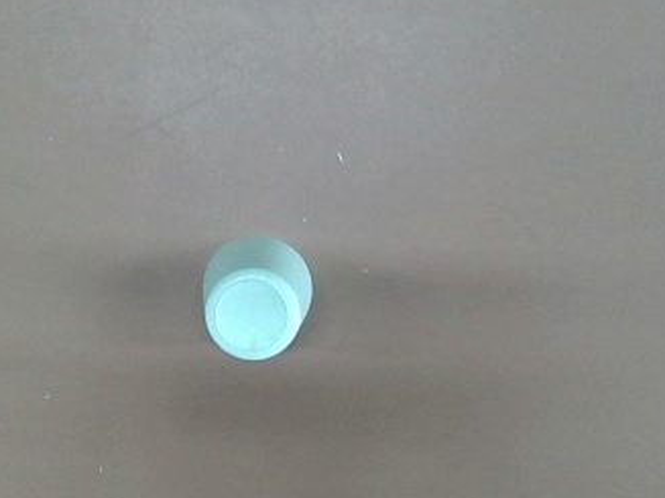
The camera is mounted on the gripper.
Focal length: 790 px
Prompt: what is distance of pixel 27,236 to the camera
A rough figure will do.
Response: Approximately 0.53 meters

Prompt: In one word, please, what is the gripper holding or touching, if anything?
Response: Nothing

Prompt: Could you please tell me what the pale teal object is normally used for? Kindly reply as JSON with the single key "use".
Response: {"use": "holding drinks"}

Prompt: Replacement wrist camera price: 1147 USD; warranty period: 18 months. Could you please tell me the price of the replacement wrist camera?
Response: 1147 USD

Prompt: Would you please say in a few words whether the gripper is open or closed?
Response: Can't tell; gripper not visible

